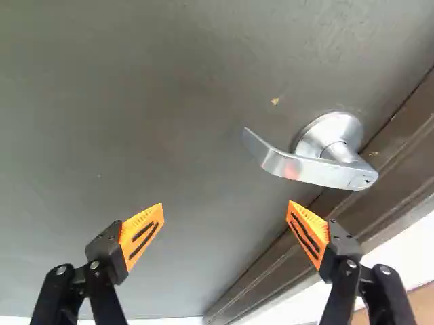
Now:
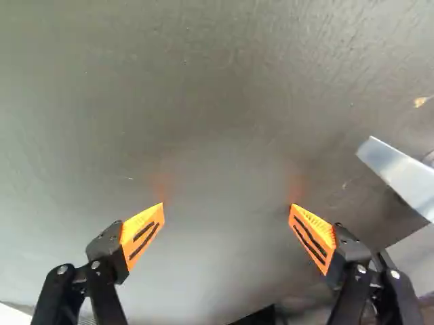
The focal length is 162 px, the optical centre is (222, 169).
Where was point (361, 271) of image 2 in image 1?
on the gripper
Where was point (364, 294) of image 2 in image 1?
on the gripper
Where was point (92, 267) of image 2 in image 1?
on the gripper
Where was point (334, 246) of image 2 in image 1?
moved
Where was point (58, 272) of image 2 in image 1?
on the gripper
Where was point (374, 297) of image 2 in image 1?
on the gripper
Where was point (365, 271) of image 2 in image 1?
on the gripper
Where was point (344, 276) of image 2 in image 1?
on the gripper
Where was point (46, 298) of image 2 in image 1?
on the gripper
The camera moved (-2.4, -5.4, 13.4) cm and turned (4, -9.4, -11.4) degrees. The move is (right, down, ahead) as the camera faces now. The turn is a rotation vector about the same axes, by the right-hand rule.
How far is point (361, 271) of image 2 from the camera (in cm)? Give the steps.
Match in image 1: it moves with the camera, so can't triangulate
Depth by eye ≈ 9.5 cm
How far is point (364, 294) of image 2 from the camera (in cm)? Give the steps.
Match in image 1: it moves with the camera, so can't triangulate
Depth by eye ≈ 8.2 cm
